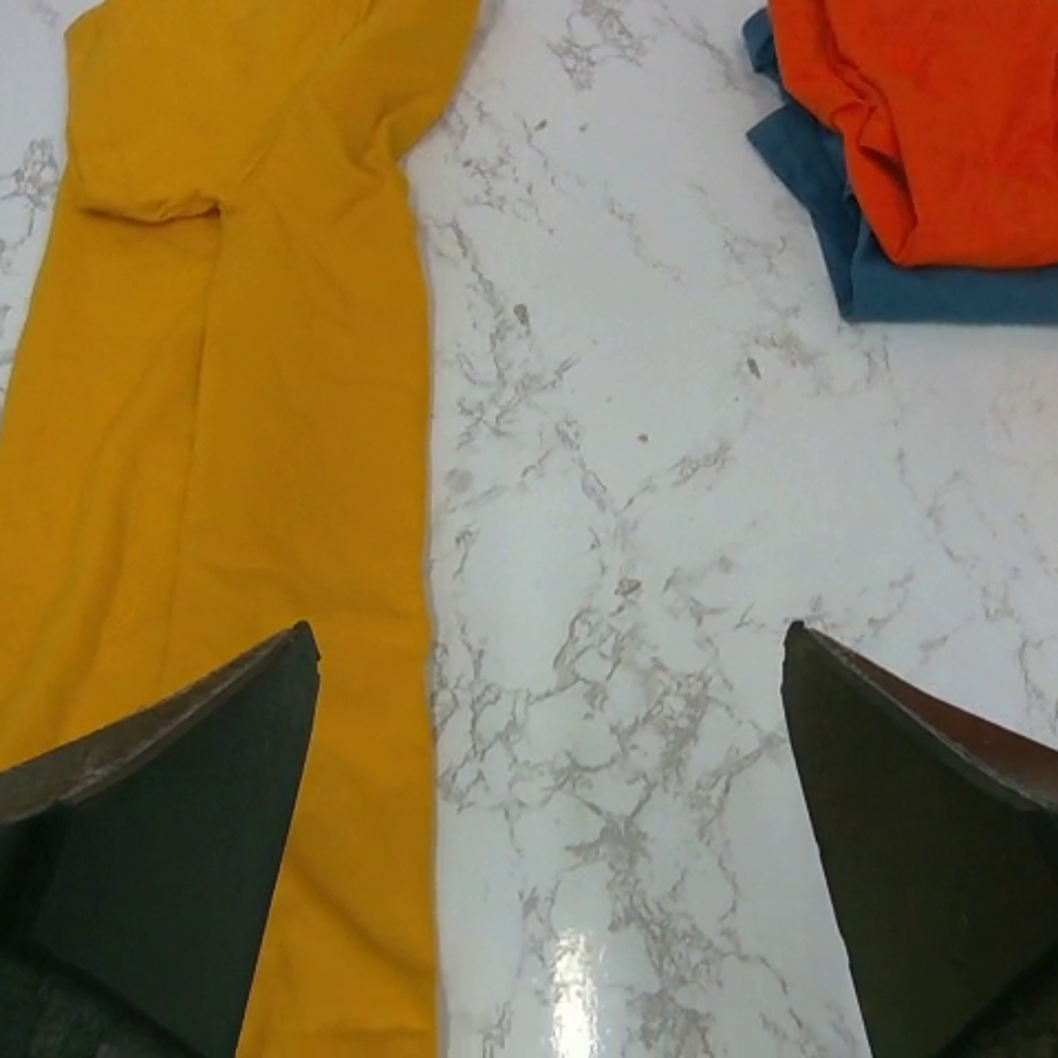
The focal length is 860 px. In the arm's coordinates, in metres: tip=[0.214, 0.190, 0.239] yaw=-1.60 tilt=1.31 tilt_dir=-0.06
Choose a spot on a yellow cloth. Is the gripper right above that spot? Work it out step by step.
Yellow cloth: pixel (206, 483)
Going straight down, the gripper lands at: (499, 819)
Offset right in the picture ≈ -0.134 m
Offset up in the picture ≈ 0.142 m
Picture right, in the arm's axes = (cos(yaw), sin(yaw)) = (cos(-1.60), sin(-1.60)) = (-0.029, -1.000)
Picture up, in the arm's axes = (-sin(yaw), cos(yaw)) = (1.000, -0.029)
Move = offset right × picture right + offset up × picture up = -0.134 × (-0.029, -1.000) + 0.142 × (1.000, -0.029) = (0.146, 0.130) m
Goal = tip + move = (0.214, 0.190) + (0.146, 0.130) = (0.360, 0.320) m
Distance to move = √(0.146² + 0.130²) = 0.195 m
Lined up (within 0.02 m)? 0.195 ≥ 0.02, so no
